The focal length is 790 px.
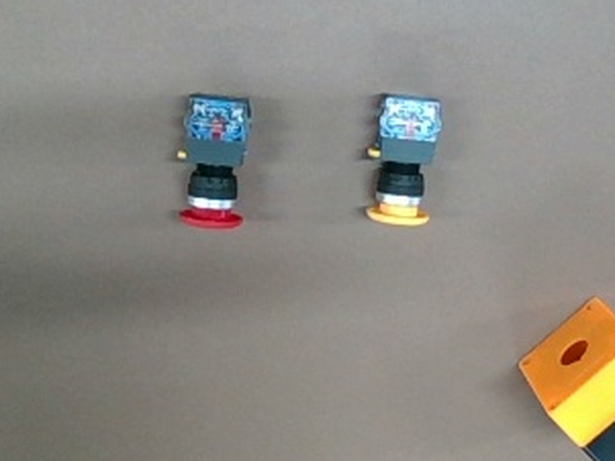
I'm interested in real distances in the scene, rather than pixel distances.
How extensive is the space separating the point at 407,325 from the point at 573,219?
130mm

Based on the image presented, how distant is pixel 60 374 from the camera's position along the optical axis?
53.3 cm

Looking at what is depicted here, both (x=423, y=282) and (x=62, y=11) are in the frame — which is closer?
(x=62, y=11)

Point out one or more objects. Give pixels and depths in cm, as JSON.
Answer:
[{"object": "red-capped button", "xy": [213, 162], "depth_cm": 46.9}, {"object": "orange block", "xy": [603, 396], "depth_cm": 45.9}]

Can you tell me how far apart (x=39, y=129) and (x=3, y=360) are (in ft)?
0.501

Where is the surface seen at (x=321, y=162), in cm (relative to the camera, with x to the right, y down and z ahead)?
(1.0, -4.3, 49.7)

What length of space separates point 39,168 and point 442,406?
30.3 cm

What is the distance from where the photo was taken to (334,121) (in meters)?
0.490

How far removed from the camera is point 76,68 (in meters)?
0.482

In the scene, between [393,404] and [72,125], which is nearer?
[72,125]

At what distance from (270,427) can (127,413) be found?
0.095m

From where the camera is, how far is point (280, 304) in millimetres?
521

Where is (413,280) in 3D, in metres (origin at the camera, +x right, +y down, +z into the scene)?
(0.070, 0.033, 0.517)

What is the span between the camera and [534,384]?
1.635 feet

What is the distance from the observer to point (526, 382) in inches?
21.16

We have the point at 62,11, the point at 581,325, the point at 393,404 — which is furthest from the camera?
the point at 393,404

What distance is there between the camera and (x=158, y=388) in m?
0.536

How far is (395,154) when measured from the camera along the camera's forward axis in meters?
0.466
